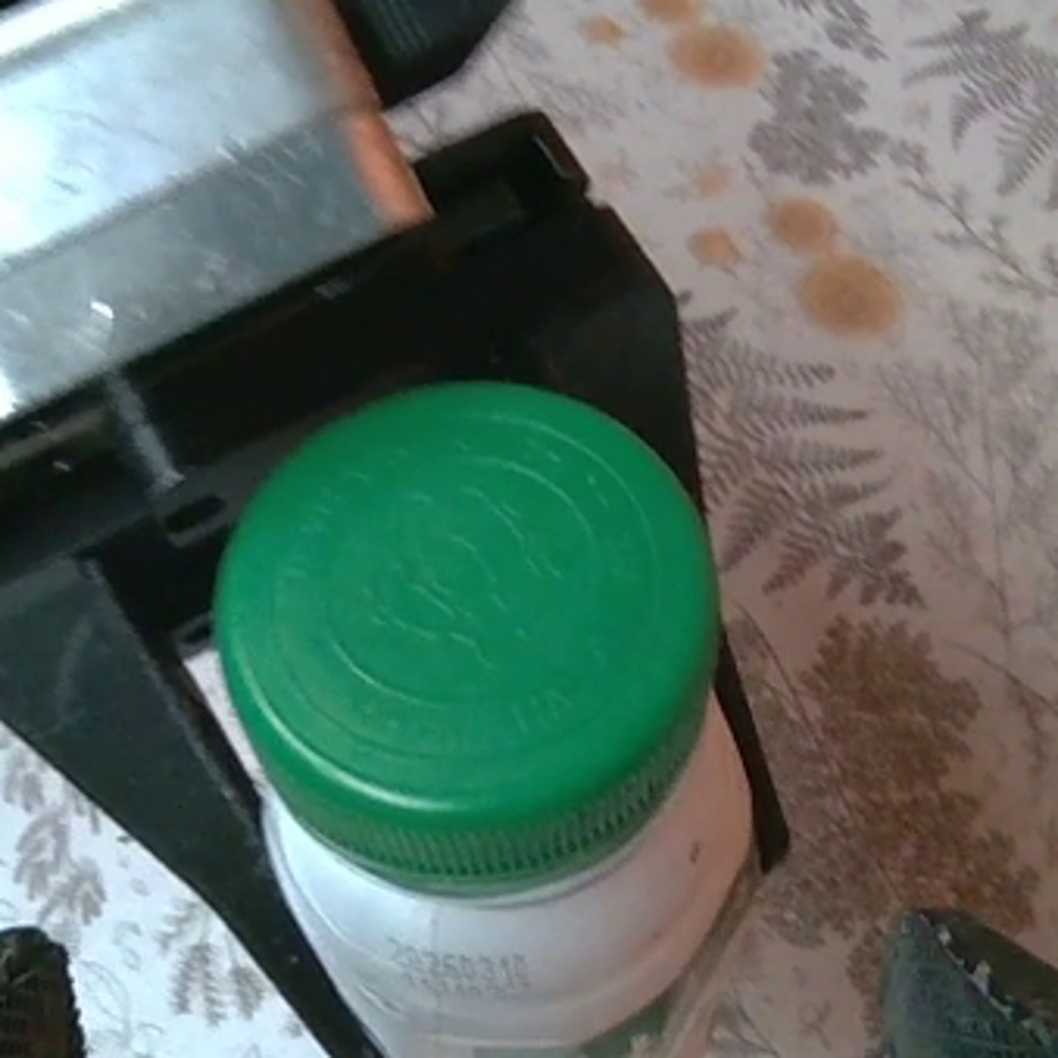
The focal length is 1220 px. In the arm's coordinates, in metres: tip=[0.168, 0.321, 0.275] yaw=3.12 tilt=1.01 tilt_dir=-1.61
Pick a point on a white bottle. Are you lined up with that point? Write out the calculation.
White bottle: at (469, 588)
Spot straight below the gripper: (479, 1019)
Offset right in the picture: about 0.000 m
Offset up in the picture: about 0.023 m
Picture right, in the arm's axes = (cos(yaw), sin(yaw)) = (cos(3.12), sin(3.12)) = (-1.000, 0.022)
Picture up, in the arm's axes = (-sin(yaw), cos(yaw)) = (-0.022, -1.000)
Move = offset right * picture right + offset up * picture up = 0.000 * (-1.000, 0.022) + 0.023 * (-0.022, -1.000) = (-0.001, -0.023) m
Target = tip + move = (0.168, 0.321) + (-0.001, -0.023) = (0.167, 0.298) m
Distance to move = sqrt((-0.001)^2 + (-0.023)^2) = 0.023 m
Lined up (within 0.02 m)? 0.023 >= 0.02, so no
